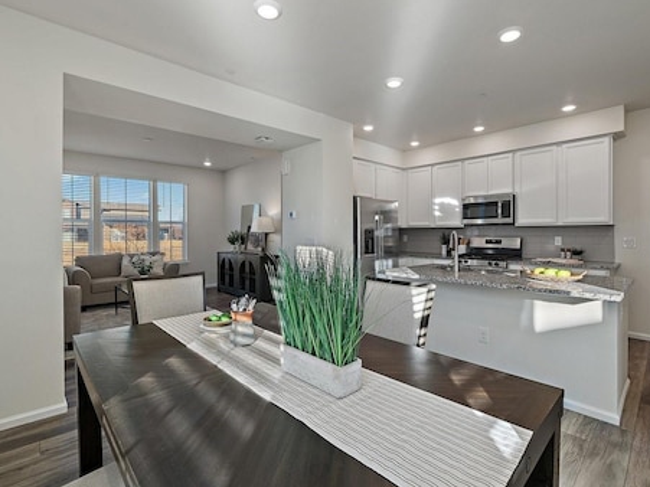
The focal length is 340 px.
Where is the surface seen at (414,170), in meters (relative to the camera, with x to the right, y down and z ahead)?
(1.50, -1.22, 5.51)

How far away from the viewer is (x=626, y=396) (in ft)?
7.85

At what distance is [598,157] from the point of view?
3608mm

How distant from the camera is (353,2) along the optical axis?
198cm

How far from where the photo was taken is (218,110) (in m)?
3.09

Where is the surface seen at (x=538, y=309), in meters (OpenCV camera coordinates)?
(1.51, 0.45, 2.32)

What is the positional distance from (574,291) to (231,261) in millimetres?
5780

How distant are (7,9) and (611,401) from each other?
4.50m

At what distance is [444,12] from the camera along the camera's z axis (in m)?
2.03

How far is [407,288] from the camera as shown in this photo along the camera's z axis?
1.73 metres

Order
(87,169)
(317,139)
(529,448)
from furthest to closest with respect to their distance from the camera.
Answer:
(87,169) > (317,139) > (529,448)

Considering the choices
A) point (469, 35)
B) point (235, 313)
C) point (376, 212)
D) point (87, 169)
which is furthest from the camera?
point (87, 169)

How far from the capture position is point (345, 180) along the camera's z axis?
4.17m

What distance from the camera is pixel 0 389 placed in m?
2.26

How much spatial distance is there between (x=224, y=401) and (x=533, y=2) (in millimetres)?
2588

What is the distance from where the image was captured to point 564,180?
12.8 feet

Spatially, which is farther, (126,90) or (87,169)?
(87,169)

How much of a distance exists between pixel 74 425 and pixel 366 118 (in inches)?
150

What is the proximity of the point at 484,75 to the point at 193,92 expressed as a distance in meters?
2.53

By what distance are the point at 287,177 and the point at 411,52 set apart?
2331mm

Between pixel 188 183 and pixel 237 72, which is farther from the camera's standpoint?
pixel 188 183

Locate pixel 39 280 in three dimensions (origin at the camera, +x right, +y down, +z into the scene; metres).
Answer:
(-1.83, 0.23, 2.35)

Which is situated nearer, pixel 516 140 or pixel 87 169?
pixel 516 140
